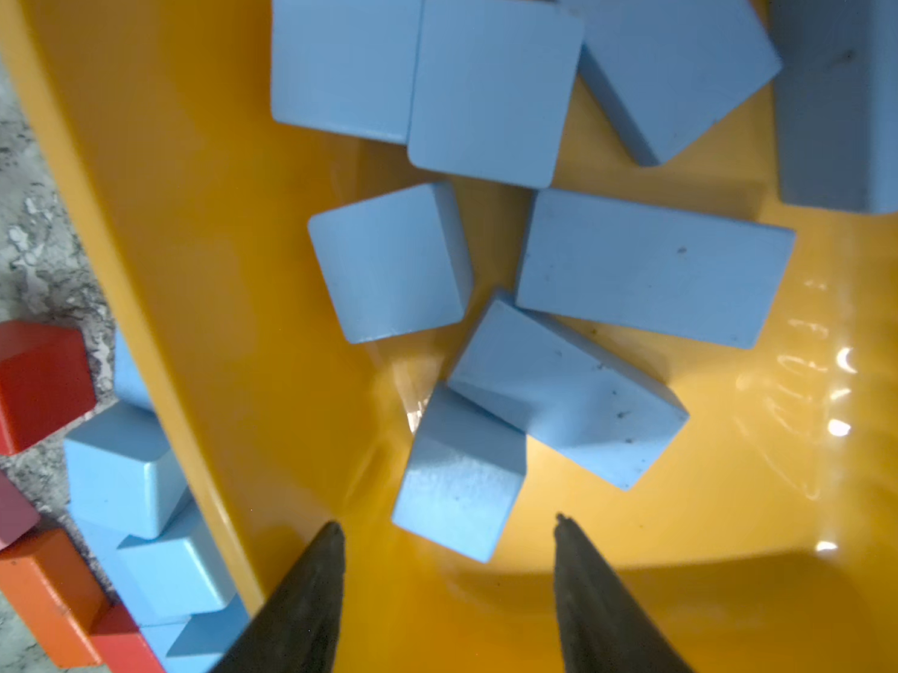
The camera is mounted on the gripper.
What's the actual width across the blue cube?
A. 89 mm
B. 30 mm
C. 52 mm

B.

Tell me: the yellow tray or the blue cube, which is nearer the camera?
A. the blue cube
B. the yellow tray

B.

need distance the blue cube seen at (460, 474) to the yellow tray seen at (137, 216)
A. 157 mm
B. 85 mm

B.

